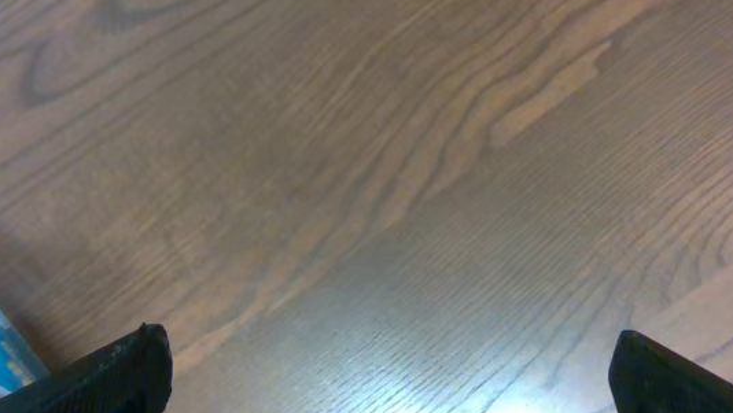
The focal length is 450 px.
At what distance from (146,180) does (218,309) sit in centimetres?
12.0

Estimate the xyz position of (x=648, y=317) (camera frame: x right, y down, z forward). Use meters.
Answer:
(0.225, 0.089, 0.342)

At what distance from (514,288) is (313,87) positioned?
0.742 ft

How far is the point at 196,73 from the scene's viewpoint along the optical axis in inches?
14.27

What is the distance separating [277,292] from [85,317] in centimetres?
16.3

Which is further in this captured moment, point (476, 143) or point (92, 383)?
point (476, 143)

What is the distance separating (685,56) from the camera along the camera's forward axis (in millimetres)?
331

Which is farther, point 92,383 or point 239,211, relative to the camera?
point 239,211

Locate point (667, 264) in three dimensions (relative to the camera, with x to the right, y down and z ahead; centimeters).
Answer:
(23.9, 4.6, 33.9)

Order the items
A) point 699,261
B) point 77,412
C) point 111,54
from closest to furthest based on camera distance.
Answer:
point 77,412 < point 699,261 < point 111,54

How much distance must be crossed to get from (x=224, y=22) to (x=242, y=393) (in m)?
0.300

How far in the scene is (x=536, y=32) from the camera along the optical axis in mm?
339

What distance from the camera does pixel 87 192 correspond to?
37.4 cm

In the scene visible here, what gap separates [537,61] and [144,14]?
1.036 feet

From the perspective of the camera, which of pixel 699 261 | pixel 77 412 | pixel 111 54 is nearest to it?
pixel 77 412

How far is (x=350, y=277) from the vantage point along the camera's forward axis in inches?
14.14

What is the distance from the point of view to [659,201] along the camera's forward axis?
337 millimetres

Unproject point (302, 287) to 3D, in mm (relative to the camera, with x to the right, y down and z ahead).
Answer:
(-51, 65, 363)

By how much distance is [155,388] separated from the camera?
0.303 feet

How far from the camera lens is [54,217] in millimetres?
377

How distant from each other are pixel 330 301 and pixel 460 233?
4.63 inches

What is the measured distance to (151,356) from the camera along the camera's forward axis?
9.1 cm
